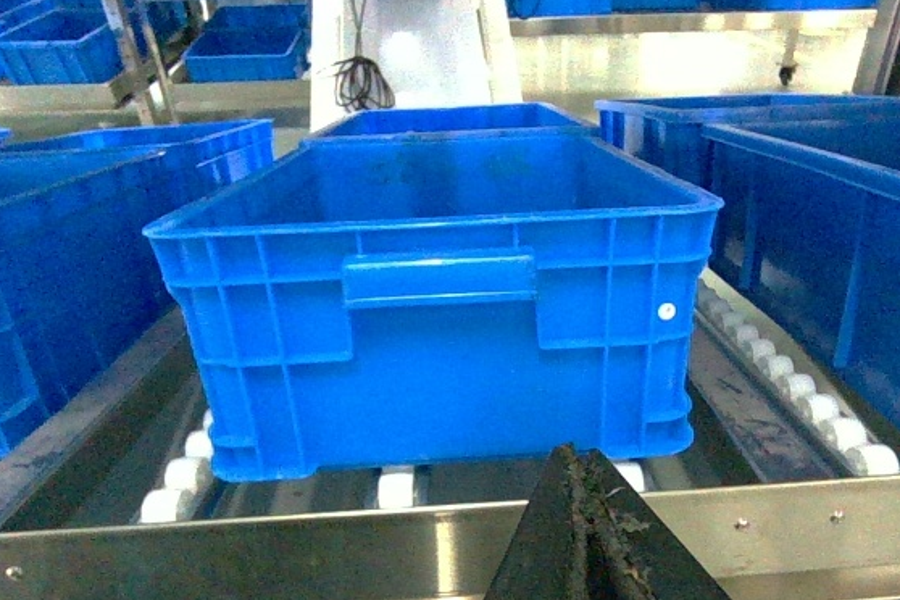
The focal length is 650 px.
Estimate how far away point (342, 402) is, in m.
0.39
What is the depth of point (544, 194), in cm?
75.3
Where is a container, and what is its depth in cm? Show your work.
Pixel: (471, 295)
Opposite edges: (184, 315), (695, 284)
Span in the image = √((695 − 184)² + (315 − 284)²) = 512 px
True span ≈ 29.0 cm
Depth = focal length × true span / span in the image = 650 × 29.0 / 512 = 36.8 cm
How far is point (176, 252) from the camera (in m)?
0.34
